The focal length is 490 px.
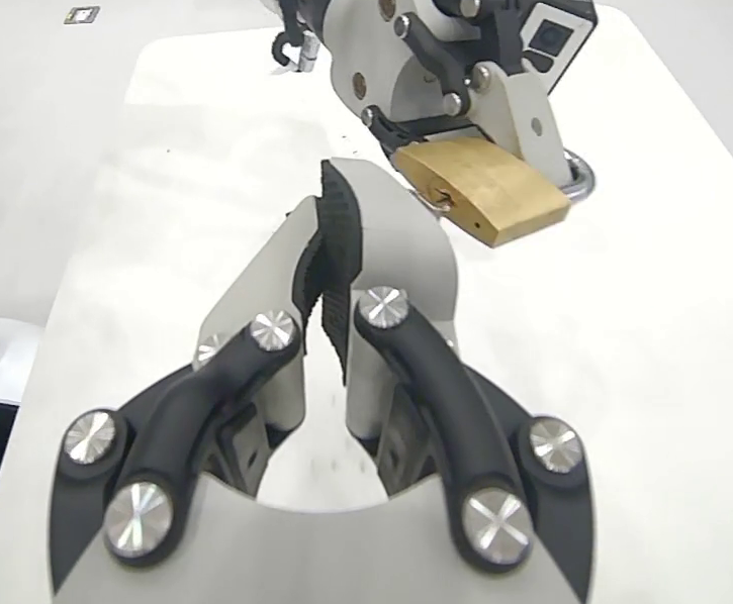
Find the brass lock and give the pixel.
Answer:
(493,184)

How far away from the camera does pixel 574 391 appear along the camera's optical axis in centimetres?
34.9

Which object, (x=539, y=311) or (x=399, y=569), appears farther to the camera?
(x=539, y=311)

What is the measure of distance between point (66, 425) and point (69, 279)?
122mm

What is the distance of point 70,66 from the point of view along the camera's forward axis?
160.2 centimetres

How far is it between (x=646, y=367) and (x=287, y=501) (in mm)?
248

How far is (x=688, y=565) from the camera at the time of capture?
30.5cm

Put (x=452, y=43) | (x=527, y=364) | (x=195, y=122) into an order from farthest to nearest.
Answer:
(x=195, y=122)
(x=527, y=364)
(x=452, y=43)

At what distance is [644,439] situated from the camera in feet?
1.102

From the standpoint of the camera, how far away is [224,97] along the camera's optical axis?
49.0 centimetres

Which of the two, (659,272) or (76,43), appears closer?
(659,272)

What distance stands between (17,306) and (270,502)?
1.170 meters

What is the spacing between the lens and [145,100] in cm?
48.7

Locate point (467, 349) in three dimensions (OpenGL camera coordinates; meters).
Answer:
(0.070, -0.031, -0.359)

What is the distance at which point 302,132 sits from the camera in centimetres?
46.2

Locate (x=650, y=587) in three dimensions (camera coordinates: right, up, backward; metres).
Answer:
(0.149, -0.149, -0.300)

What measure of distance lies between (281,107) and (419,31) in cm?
33.5

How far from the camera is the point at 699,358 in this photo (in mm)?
362
